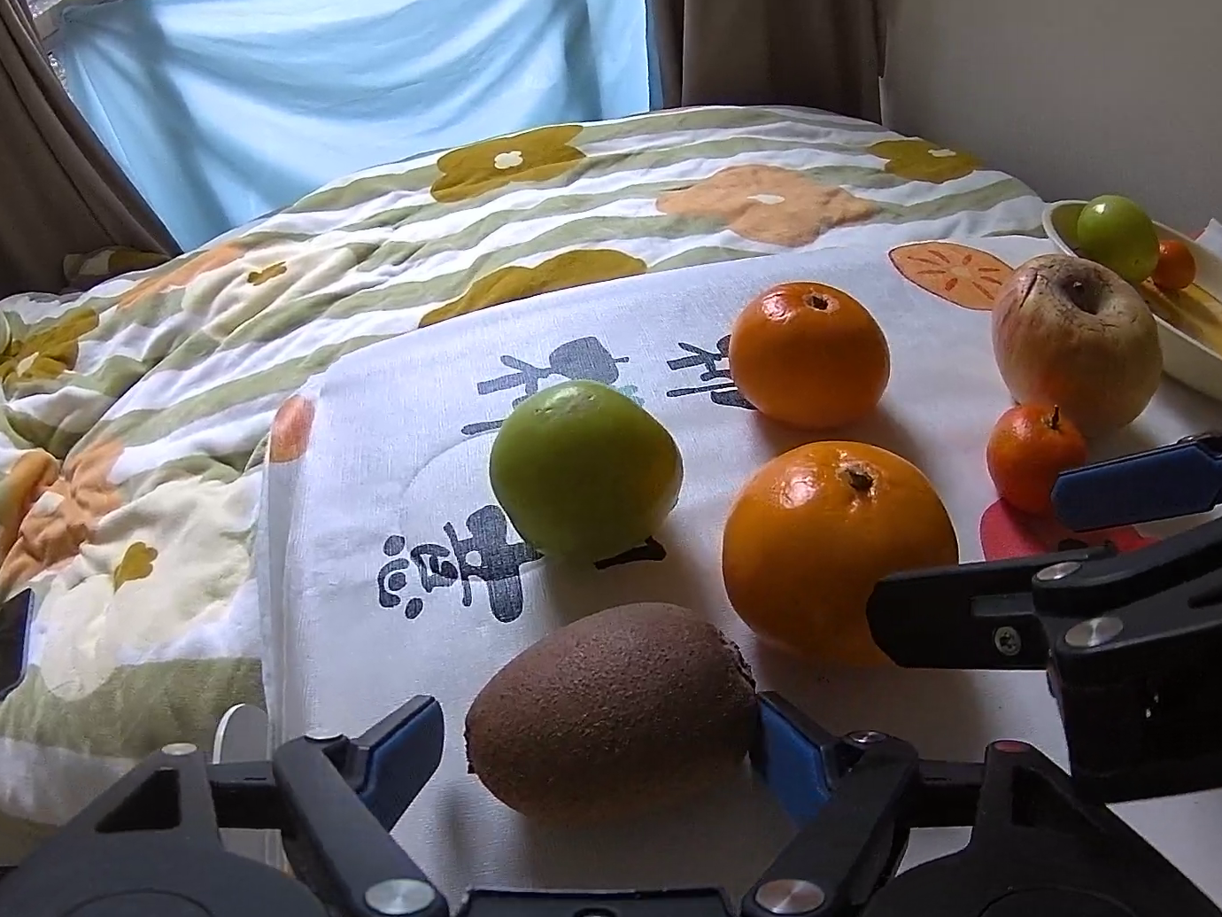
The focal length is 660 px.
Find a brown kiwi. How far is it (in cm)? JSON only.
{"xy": [623, 711], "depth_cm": 12.5}
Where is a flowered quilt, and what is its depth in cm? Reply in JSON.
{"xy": [82, 444], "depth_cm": 65.9}
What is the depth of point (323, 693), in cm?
17.9
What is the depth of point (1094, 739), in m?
0.061
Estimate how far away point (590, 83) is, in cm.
125.9
